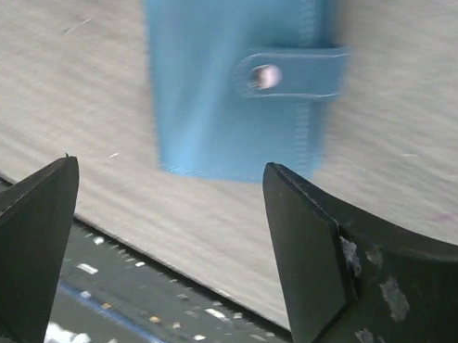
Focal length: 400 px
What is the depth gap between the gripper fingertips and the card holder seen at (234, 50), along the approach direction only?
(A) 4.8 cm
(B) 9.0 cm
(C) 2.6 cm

A

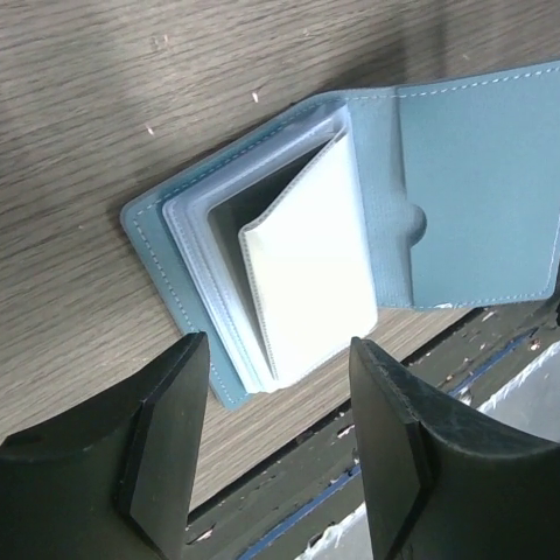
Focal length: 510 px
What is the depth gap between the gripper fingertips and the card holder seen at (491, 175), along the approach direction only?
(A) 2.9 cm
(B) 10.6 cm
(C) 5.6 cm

C

